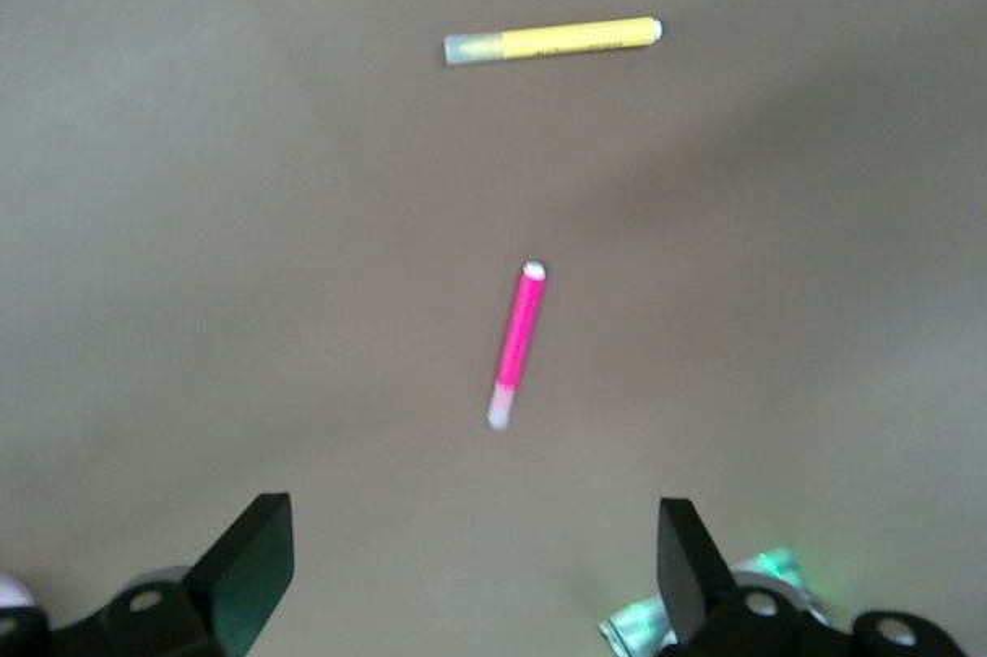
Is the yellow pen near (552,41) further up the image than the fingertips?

yes

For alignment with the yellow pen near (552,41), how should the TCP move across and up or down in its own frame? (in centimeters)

right by 3.1; up by 18.1

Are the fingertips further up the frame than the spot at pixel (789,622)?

yes

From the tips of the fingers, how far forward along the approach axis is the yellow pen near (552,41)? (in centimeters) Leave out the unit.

24.2

